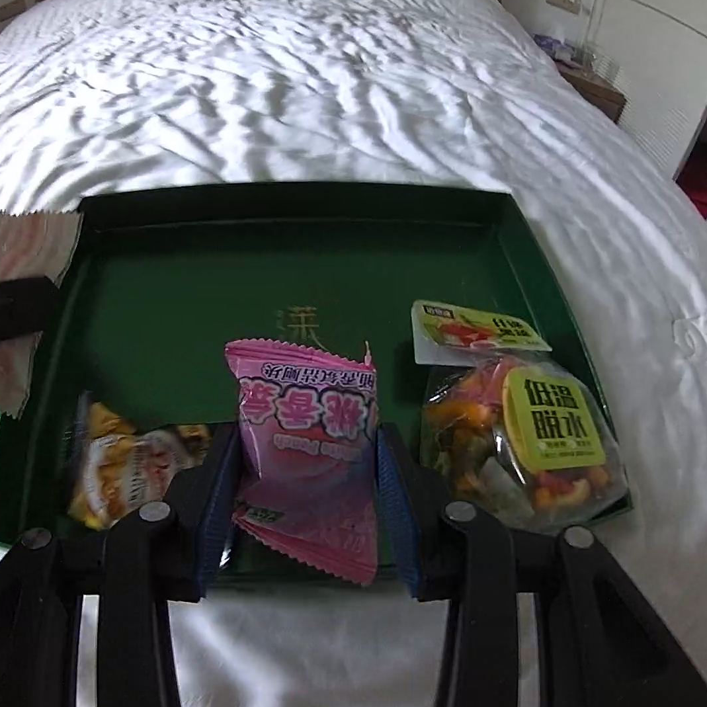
Q: What is the true 3D distance from the green tray @ (177,272) to the pink packet @ (305,404)? Use metres. Return JSON.
A: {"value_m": 0.157}
Q: Checking: how far is the green tray from my camera right now? Use metres. Return JSON.
A: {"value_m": 0.237}
Q: How far does the pink packet @ (305,404) lie from the point of view of this shot? Use metres. Return JSON.
A: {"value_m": 0.113}
